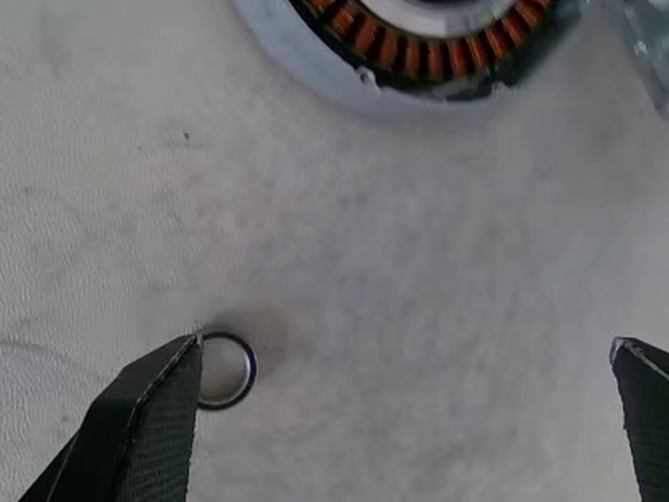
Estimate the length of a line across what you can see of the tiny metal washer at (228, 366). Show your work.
True size ~ 1.6 cm
Edges: (227, 409), (229, 333)
Apparent size = sqrt((229 - 227)**2 + (409 - 333)**2) = 76 px
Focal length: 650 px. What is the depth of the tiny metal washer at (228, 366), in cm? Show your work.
Distance = focal length * true size / apparent size = 650 * 1.6 / 76 = 13.7 cm
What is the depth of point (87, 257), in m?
0.128
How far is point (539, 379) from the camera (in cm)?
17.5
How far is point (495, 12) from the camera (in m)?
0.152
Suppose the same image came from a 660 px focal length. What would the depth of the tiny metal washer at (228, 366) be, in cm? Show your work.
Distance = focal length * true size / apparent size = 660 * 1.6 / 76 = 13.9 cm
